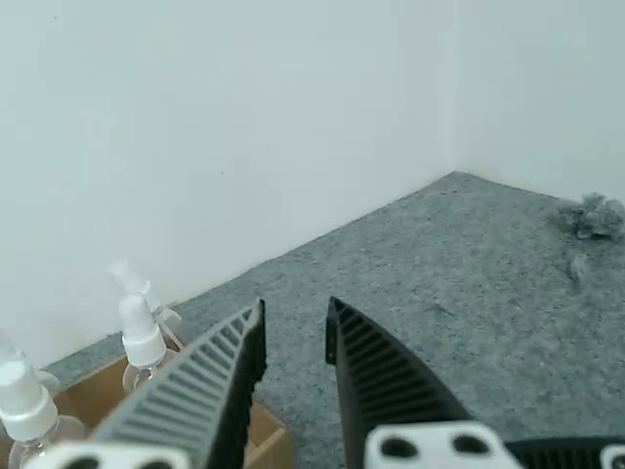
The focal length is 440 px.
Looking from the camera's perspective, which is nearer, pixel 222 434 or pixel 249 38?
pixel 222 434

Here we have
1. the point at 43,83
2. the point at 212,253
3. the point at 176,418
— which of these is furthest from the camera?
the point at 212,253

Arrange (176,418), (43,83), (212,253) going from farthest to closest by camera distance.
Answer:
1. (212,253)
2. (43,83)
3. (176,418)

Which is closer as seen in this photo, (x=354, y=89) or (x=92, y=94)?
(x=92, y=94)

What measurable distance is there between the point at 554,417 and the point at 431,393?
0.358 m

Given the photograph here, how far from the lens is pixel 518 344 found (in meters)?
0.439

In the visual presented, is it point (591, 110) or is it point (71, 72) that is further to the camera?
point (591, 110)

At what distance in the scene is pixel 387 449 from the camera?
7.2cm

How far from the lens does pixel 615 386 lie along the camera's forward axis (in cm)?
38.2

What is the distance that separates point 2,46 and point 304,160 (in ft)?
1.178

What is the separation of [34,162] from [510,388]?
1.631ft

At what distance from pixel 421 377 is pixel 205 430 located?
0.043 m

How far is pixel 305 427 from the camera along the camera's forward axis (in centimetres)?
39.6

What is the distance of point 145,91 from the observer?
474mm

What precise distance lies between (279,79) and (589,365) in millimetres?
464

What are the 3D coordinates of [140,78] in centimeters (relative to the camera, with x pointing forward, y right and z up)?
(46.7, -18.0, 16.8)

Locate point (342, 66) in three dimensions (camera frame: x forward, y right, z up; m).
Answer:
(0.615, 0.043, 0.238)

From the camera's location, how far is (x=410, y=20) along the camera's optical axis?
656mm

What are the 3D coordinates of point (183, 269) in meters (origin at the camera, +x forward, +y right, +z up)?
(0.560, -0.163, -0.039)

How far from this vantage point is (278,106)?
1.878ft

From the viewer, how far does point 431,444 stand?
7.0 cm

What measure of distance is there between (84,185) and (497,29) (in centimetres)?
61.5

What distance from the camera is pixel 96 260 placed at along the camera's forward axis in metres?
0.498
